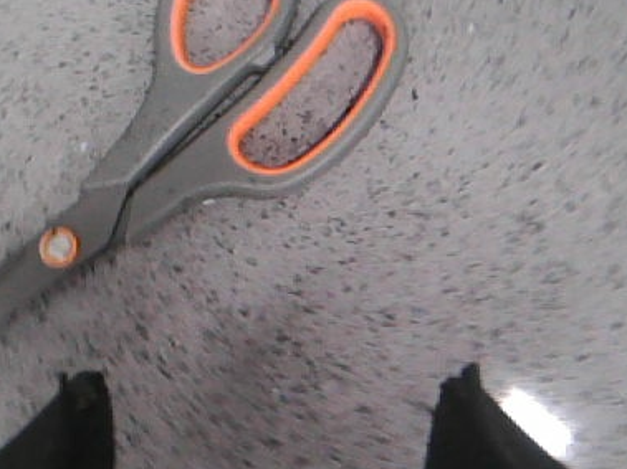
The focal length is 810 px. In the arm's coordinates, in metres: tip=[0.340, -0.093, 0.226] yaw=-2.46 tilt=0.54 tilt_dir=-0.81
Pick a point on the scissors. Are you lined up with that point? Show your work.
Scissors: at (177, 156)
Where the gripper would land: (279, 394)
Offset right in the picture ≈ -0.031 m
Offset up in the picture ≈ 0.066 m
Picture right, in the arm's axes = (cos(yaw), sin(yaw)) = (cos(-2.46), sin(-2.46)) = (-0.777, -0.630)
Picture up, in the arm's axes = (-sin(yaw), cos(yaw)) = (0.630, -0.777)
Move = offset right × picture right + offset up × picture up = -0.031 × (-0.777, -0.630) + 0.066 × (0.630, -0.777) = (0.066, -0.032) m
Goal = tip + move = (0.340, -0.093) + (0.066, -0.032) = (0.406, -0.125) m
Length of the move = √(0.066² + (-0.032)²) = 0.073 m
Lined up (within 0.02 m)? 0.073 ≥ 0.02, so no
